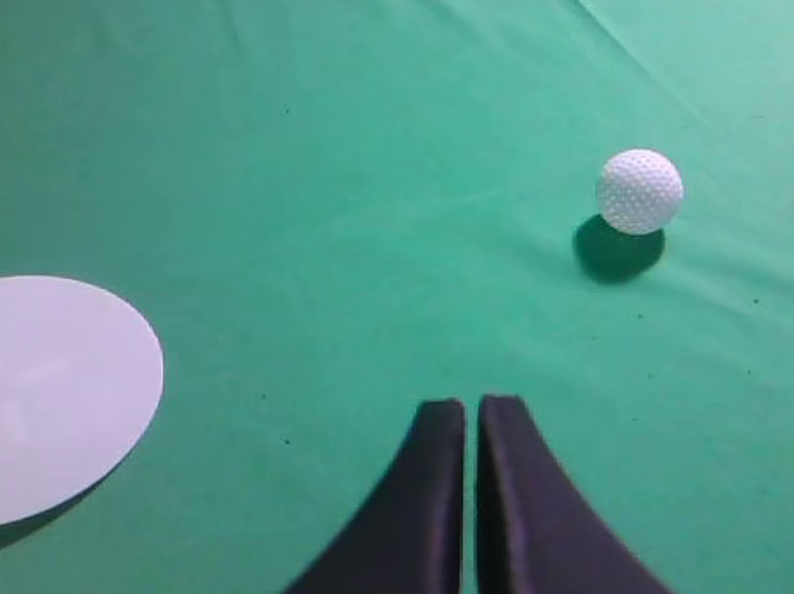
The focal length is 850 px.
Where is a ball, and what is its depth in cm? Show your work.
Location: (638, 182)
Opposite edges: (597, 192), (682, 192)
Apparent span = 682 - 597 = 85 px
Physical span ~ 3.8 cm
Depth = focal length * physical span / apparent span = 850 * 3.8 / 85 = 38.0 cm
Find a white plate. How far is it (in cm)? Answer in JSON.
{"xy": [33, 373], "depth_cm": 33.9}
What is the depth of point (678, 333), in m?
0.36
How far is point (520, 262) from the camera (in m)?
0.39
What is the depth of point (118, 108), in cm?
48.0
